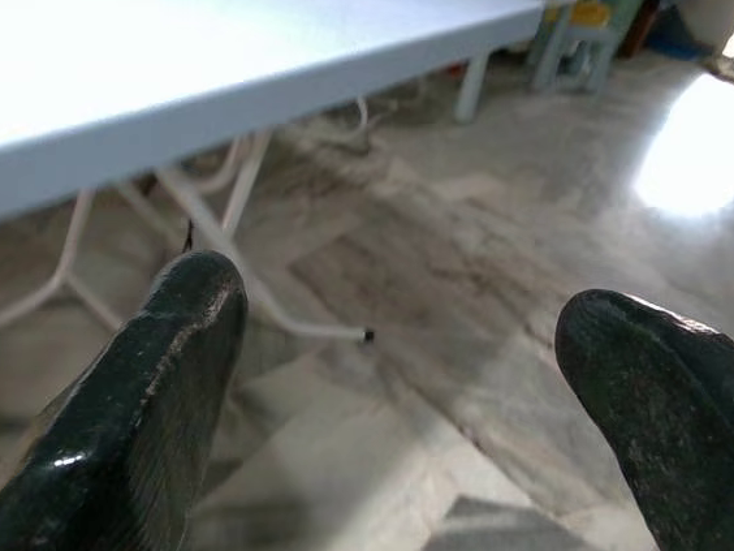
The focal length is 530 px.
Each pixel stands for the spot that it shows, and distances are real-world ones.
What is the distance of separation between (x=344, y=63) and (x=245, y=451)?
2.320 feet

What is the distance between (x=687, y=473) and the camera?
0.069m

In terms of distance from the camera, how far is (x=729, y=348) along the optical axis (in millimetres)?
72

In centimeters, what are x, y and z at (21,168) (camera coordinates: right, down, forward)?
(-19.4, -6.0, 29.6)

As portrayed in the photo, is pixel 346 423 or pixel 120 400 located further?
pixel 346 423

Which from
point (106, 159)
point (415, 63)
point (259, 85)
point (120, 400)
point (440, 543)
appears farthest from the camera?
point (440, 543)

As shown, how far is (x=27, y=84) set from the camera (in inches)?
13.54

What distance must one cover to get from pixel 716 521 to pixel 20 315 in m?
1.203

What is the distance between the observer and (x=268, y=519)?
862 millimetres

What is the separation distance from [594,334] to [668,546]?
0.107 ft

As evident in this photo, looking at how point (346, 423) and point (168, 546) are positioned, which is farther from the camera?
point (346, 423)

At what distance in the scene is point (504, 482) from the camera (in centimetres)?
95.9

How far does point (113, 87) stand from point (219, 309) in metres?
0.339

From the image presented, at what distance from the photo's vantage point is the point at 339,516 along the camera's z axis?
87.8 cm

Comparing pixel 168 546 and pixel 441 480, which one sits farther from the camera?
pixel 441 480

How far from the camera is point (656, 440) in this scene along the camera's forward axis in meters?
0.075

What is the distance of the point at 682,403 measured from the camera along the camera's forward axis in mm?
70

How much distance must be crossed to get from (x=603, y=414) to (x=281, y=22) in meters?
0.509

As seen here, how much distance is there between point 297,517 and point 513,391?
50.6cm

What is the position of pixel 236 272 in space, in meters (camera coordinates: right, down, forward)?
(-0.024, 0.000, 0.099)

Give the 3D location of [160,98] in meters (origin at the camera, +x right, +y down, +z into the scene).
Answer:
(-0.140, -0.120, 0.356)

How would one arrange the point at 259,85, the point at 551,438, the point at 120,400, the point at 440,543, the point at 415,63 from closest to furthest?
1. the point at 120,400
2. the point at 259,85
3. the point at 415,63
4. the point at 440,543
5. the point at 551,438

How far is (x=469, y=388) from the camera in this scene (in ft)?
3.580
